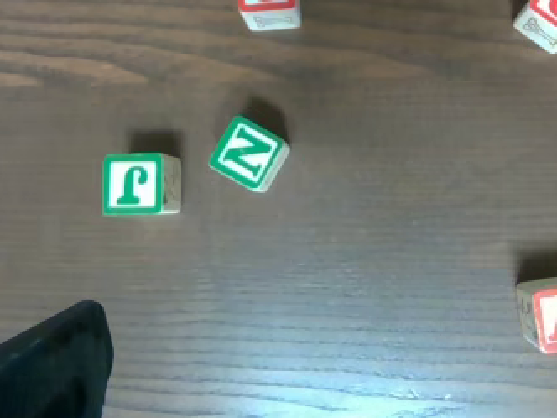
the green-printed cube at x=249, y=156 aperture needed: 3.2 centimetres
